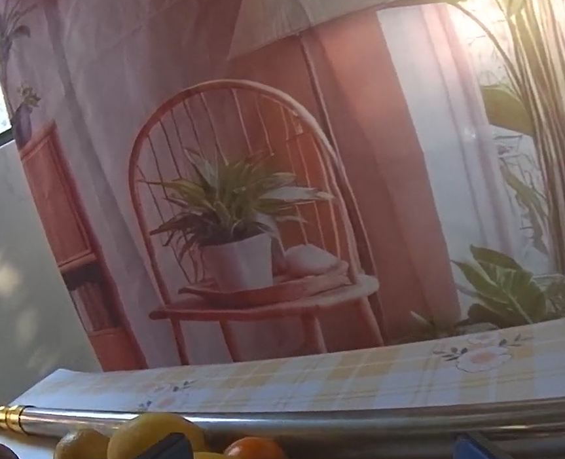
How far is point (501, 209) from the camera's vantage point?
1.829 ft

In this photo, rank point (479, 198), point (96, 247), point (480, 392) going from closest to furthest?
point (480, 392) < point (479, 198) < point (96, 247)

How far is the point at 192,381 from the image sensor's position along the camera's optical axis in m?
0.438

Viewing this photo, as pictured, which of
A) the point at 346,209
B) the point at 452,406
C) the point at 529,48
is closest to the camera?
the point at 452,406

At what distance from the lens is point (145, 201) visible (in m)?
0.845

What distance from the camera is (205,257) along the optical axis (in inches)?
32.13

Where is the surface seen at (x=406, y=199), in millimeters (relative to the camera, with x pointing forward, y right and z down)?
(624, 159, -42)

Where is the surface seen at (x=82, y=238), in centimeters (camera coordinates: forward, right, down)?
(96.1, -41.3, 0.5)

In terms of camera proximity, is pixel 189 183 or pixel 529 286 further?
pixel 189 183

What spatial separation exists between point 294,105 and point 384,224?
202 millimetres

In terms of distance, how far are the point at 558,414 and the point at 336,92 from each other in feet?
1.693

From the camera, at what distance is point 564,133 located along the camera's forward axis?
19.24 inches

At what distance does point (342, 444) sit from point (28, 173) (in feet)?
3.309

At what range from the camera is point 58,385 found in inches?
22.41

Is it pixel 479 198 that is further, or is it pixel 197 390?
pixel 479 198

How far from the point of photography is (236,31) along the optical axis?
26.08 inches

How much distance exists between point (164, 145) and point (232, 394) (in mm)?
515

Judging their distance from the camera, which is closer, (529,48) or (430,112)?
(529,48)

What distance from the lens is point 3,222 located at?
1.215 m

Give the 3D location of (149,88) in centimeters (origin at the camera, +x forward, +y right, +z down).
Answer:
(77.0, -21.9, -23.8)

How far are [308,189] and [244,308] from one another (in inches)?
9.44

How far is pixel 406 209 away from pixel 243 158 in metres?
0.249

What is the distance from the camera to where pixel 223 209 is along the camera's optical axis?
2.518ft
